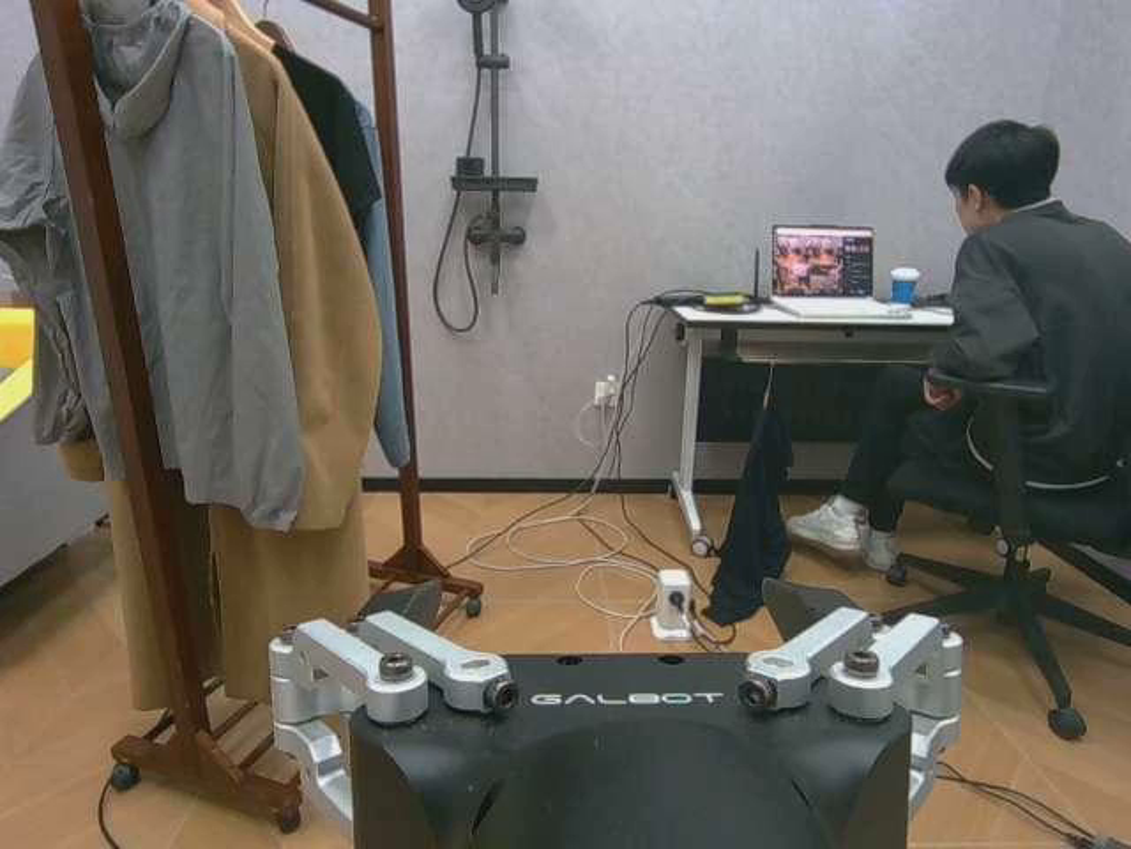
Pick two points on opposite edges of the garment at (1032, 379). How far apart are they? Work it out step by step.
Real span: about 58.5 cm
Edges: (1032, 207), (1032, 480)
Apparent span = 480 - 207 = 273 px
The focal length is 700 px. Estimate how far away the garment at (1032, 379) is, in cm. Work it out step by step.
Depth = focal length * real span / apparent span = 700 * 58.5 / 273 = 150.0 cm
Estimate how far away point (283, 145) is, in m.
0.91
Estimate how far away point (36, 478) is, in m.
1.67
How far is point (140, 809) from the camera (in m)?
1.21
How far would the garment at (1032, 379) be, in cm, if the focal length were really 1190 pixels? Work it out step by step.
Depth = focal length * real span / apparent span = 1190 * 58.5 / 273 = 255.0 cm
